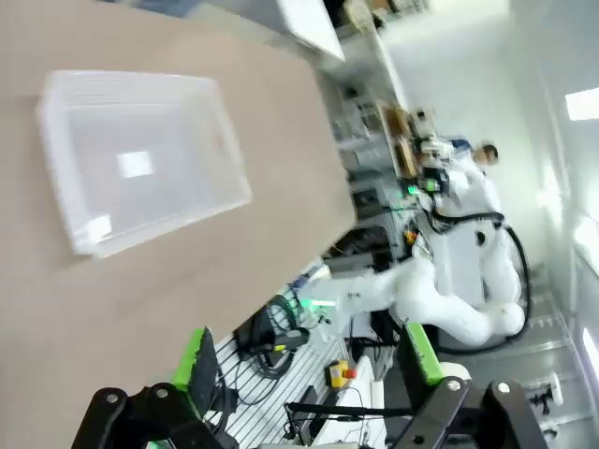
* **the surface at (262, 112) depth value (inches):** 29.4
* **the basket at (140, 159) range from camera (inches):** 17.6
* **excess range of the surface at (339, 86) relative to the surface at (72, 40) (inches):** 151.8
